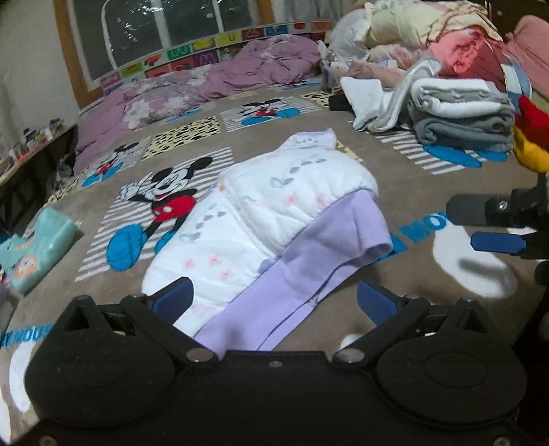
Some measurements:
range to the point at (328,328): 21 cm
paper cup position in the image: not in the image
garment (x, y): (274,219)
